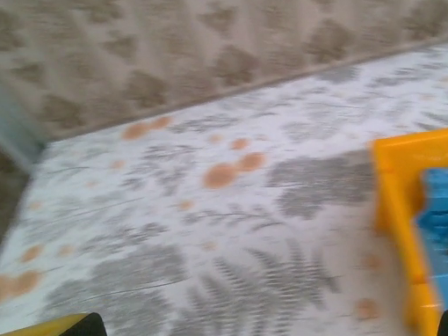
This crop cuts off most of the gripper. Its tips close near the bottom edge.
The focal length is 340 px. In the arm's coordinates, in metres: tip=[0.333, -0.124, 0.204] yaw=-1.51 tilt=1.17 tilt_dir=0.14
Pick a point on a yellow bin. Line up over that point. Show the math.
Yellow bin: at (402, 212)
Where the gripper would land: below the image
Gap right in the image ≈ 0.074 m
Gap up in the image ≈ 0.111 m
Image right, in the arm's axes = (cos(yaw), sin(yaw)) = (cos(-1.51), sin(-1.51)) = (0.061, -0.998)
Image up, in the arm's axes = (-sin(yaw), cos(yaw)) = (0.998, 0.061)
Move = gap right × image right + gap up × image up = 0.074 × (0.061, -0.998) + 0.111 × (0.998, 0.061) = (0.115, -0.067) m
Goal = tip + move = (0.333, -0.124) + (0.115, -0.067) = (0.448, -0.191) m
Length of the move = √(0.115² + (-0.067)²) = 0.133 m
Lined up before moving (within 0.02 m)? 0.133 ≥ 0.02, so no
